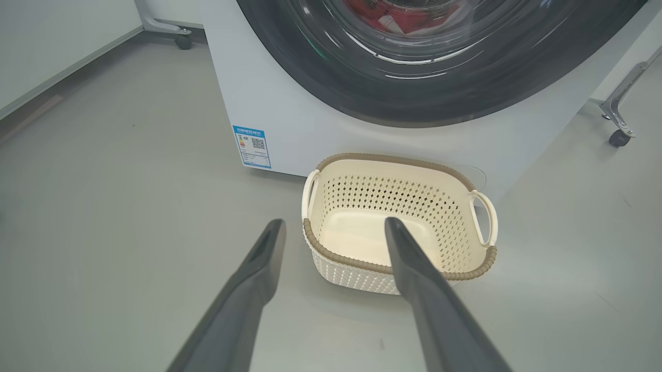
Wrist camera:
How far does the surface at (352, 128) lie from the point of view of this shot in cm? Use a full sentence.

The distance from the camera to the surface at (352, 128) is 44.5 cm.

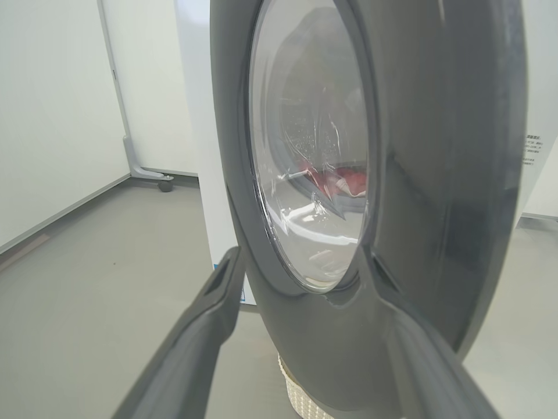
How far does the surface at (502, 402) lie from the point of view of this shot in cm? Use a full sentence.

The distance from the camera to the surface at (502, 402) is 47.5 cm.

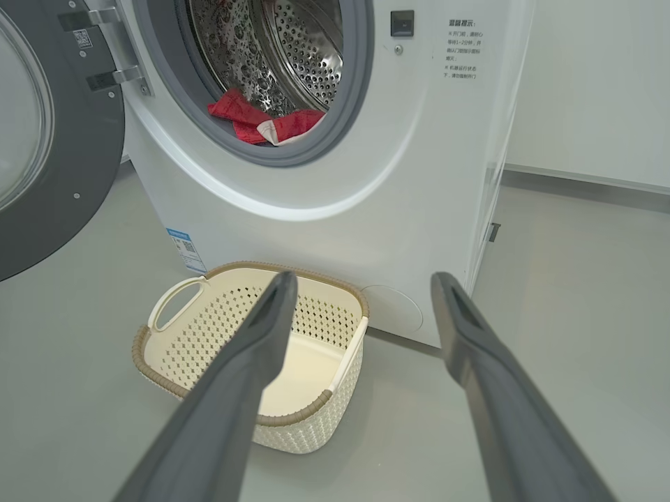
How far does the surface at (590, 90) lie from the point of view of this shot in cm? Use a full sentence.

The distance from the camera to the surface at (590, 90) is 74.5 cm.

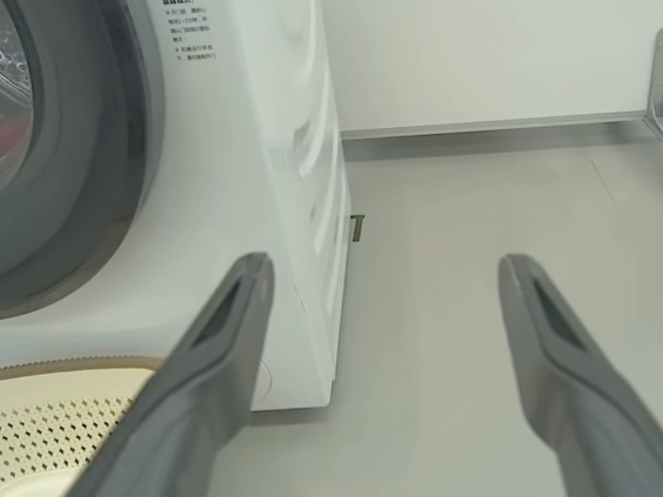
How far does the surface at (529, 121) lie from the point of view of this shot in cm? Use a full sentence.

The distance from the camera to the surface at (529, 121) is 106.5 cm.

